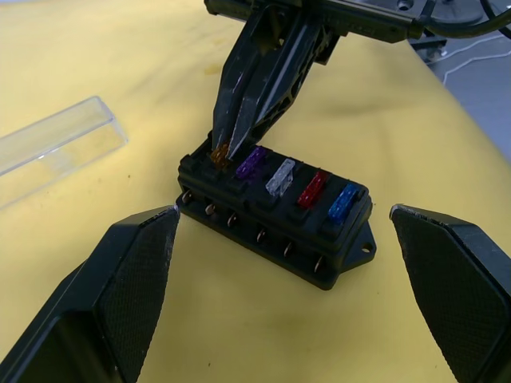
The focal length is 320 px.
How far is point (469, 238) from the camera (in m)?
0.070
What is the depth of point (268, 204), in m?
0.142
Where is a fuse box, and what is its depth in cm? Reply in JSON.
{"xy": [300, 215], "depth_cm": 13.7}
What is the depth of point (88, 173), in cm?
20.0
